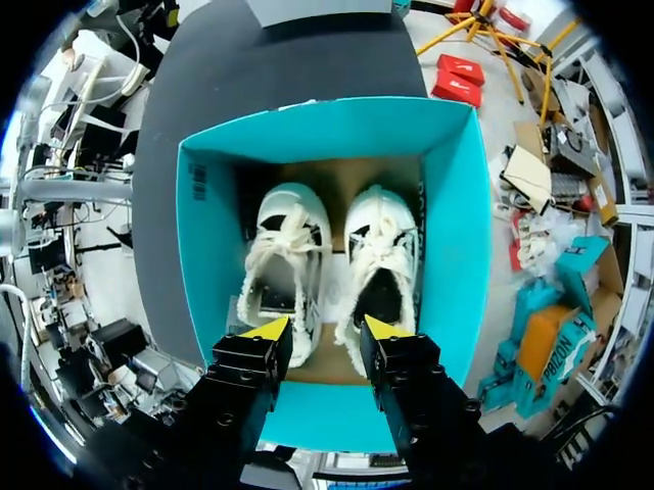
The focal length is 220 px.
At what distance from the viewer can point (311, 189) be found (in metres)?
0.281

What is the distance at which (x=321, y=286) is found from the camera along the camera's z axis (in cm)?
28.6

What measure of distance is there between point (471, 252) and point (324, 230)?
0.173 m

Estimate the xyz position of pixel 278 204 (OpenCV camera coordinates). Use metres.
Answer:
(-0.060, -0.046, 0.259)

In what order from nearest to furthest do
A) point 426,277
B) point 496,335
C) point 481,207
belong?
point 481,207
point 426,277
point 496,335

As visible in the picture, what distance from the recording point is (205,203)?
0.715ft

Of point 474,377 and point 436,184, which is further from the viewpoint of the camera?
point 474,377

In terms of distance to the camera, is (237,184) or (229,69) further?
(229,69)

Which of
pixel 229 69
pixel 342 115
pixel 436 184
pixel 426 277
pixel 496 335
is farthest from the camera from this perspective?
pixel 496 335

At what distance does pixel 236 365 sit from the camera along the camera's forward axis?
79mm

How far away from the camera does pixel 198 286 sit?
0.659 ft

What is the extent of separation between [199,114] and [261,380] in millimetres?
469

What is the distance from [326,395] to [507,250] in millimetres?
1210

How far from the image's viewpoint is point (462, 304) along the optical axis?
17.4 centimetres

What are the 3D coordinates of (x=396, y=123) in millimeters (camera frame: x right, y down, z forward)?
(67, -114, 177)

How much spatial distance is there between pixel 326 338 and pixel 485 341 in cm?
127.0

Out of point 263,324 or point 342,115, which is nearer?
point 342,115

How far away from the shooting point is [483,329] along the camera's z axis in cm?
96.7

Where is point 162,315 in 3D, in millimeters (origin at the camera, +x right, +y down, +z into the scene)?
(-405, 183, 394)

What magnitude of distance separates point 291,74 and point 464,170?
1.082 feet

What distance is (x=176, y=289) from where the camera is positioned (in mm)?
373

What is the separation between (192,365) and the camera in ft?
1.304

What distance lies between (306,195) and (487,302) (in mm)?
1246
